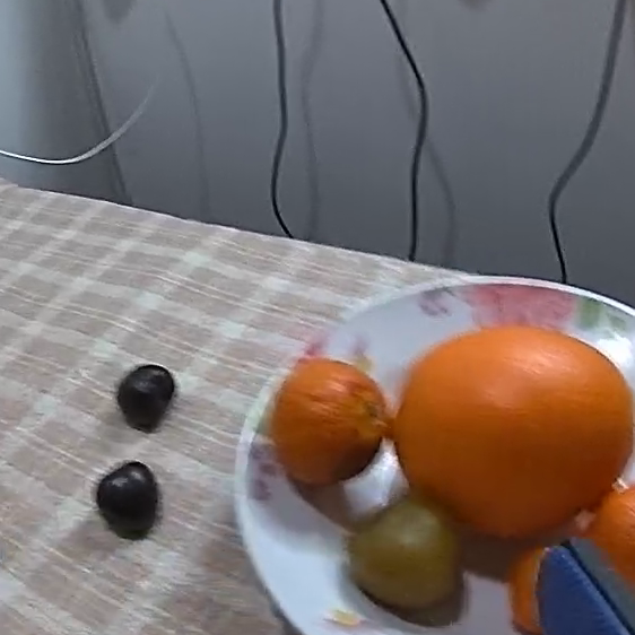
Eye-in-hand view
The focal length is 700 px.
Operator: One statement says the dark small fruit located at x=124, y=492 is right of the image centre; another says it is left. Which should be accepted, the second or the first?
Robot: the second
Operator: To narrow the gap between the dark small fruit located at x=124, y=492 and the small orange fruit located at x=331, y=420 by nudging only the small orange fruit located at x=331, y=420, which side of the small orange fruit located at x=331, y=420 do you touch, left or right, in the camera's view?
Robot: right
